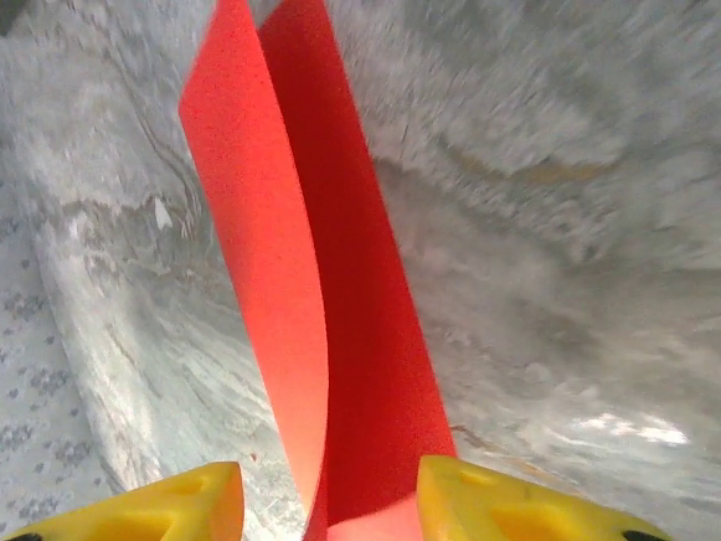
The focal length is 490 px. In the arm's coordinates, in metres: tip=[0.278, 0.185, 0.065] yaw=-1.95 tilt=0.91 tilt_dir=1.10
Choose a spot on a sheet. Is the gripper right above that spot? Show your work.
Sheet: at (336, 310)
Spot straight below the gripper: (490, 387)
Error right in the image ≈ -0.054 m
Error up in the image ≈ 0.006 m
Image right, in the arm's axes = (cos(yaw), sin(yaw)) = (cos(-1.95), sin(-1.95)) = (-0.370, -0.929)
Image up, in the arm's axes = (-sin(yaw), cos(yaw)) = (0.929, -0.370)
Move = error right * image right + error up * image up = -0.054 * (-0.370, -0.929) + 0.006 * (0.929, -0.370) = (0.026, 0.048) m
Target = tip + move = (0.278, 0.185) + (0.026, 0.048) = (0.304, 0.233) m
Length of the move = sqrt(0.026^2 + 0.048^2) = 0.055 m
Lined up (within 0.02 m)? 0.055 >= 0.02, so no
